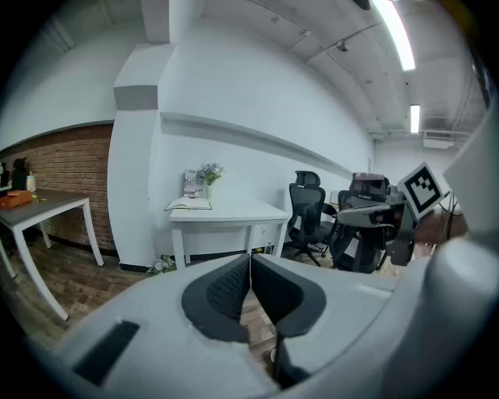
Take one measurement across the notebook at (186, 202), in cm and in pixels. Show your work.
True size ≈ 29.0 cm
Edge pixels: (169, 203), (209, 202)
Size in pixels = sqrt((209 - 169)^2 + (203 - 202)^2) = 40 px
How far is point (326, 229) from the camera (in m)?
1.42
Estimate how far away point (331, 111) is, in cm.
155.8
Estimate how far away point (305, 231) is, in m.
1.23
